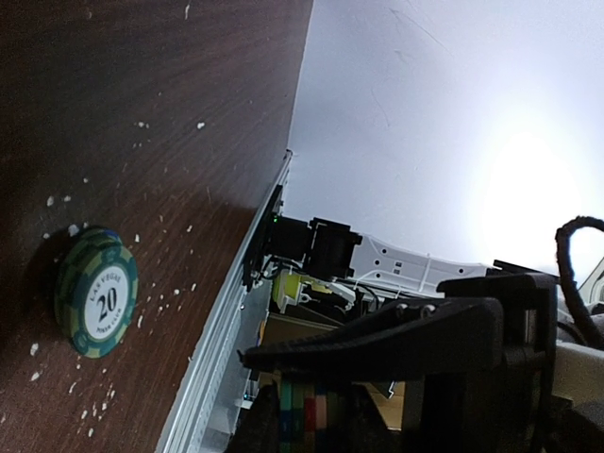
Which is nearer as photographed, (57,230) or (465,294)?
(57,230)

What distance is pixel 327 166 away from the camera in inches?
24.47

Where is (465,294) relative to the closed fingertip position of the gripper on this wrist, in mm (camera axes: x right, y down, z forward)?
(65, -28, 31)

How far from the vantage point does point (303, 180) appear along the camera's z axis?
0.646 meters

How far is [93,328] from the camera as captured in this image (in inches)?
3.25

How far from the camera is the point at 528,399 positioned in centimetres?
7.5

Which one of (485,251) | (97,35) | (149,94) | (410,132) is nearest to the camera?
(97,35)

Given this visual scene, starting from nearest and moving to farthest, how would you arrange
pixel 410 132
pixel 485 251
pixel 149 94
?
pixel 149 94, pixel 410 132, pixel 485 251

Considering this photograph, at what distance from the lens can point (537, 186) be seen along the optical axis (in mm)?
575

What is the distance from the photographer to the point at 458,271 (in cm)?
41.1

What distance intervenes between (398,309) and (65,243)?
0.412ft

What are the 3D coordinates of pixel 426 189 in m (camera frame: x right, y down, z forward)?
(0.239, -0.096, 0.624)

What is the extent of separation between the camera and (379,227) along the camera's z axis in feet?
2.279

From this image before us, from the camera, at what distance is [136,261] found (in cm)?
13.0

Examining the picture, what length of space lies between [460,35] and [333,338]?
0.564m

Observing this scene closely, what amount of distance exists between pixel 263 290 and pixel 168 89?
57.9 cm

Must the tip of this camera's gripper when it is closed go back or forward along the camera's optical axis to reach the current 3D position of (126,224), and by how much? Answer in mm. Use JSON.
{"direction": "forward", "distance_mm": 23}

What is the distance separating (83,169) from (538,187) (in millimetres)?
766

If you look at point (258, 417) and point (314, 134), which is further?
point (314, 134)

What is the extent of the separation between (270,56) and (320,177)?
37.9cm

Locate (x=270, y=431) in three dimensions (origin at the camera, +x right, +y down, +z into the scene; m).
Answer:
(-0.010, 0.050, 0.070)

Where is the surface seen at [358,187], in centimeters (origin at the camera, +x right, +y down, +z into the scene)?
(9.8, -9.9, 64.2)

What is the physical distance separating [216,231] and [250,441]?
0.207 m

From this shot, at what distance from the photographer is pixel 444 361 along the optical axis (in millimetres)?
80

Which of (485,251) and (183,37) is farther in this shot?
(485,251)

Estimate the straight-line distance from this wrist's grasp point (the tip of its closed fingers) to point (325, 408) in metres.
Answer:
0.014

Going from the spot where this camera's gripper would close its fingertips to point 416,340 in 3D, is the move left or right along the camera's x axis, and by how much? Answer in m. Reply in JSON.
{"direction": "right", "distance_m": 0.029}
